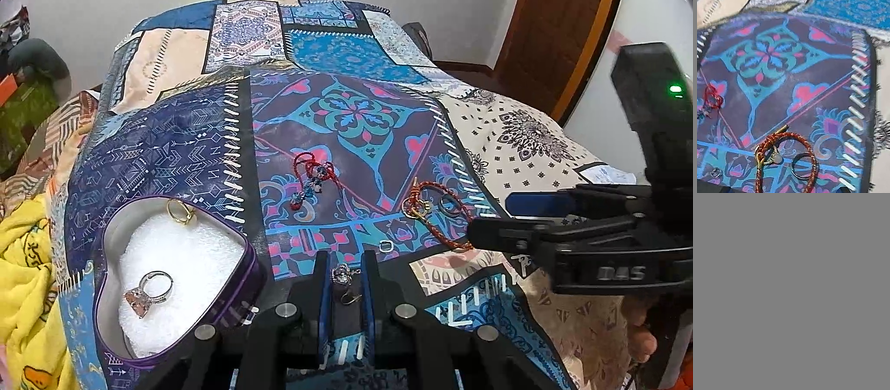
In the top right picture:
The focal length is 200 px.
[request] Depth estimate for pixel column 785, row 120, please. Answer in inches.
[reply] Approx. 6.6 in.
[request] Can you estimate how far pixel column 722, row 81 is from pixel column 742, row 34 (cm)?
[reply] Approx. 7.3 cm.
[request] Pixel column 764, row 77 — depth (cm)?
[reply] Approx. 18.5 cm.
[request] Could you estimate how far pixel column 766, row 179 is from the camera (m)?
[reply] Approx. 0.140 m.
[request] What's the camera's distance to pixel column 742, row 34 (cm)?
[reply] Approx. 23.4 cm.
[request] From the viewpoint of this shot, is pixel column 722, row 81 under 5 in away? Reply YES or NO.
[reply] NO.
